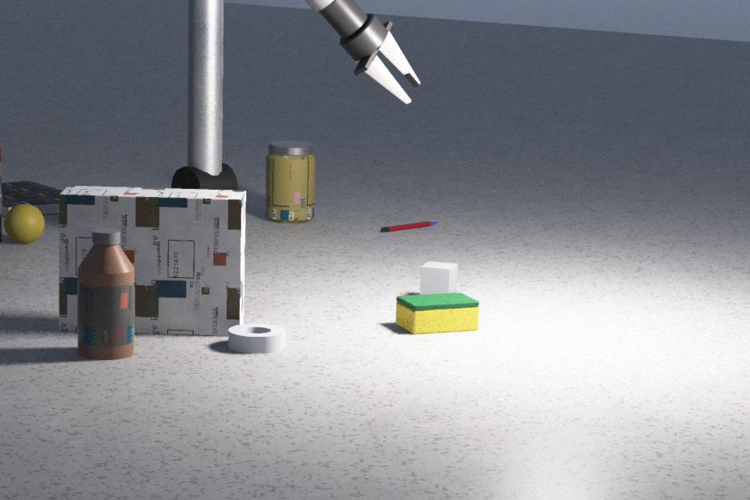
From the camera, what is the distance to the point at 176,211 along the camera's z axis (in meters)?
2.188

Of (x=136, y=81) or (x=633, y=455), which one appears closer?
(x=633, y=455)

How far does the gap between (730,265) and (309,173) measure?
65.7 centimetres

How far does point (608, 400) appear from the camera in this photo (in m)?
1.988

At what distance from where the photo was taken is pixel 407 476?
171.2 centimetres

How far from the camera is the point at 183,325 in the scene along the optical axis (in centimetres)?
221.3

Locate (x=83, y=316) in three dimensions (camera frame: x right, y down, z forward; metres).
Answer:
(-0.316, 0.073, 2.090)

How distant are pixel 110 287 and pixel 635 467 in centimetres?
63.2

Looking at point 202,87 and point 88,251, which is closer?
point 88,251

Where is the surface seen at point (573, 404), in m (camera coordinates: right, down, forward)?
(0.203, 0.158, 1.969)

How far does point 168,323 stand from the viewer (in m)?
2.213

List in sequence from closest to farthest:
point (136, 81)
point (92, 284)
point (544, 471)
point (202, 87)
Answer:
point (544, 471), point (92, 284), point (202, 87), point (136, 81)

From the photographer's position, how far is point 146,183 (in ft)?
10.796

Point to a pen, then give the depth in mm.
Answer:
(407, 226), 2929 mm

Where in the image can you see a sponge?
(437, 313)

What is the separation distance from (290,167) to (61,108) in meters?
1.508

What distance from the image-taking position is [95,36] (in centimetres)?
623.6

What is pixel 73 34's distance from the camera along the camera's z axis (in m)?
6.272

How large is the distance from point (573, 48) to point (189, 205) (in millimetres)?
4276
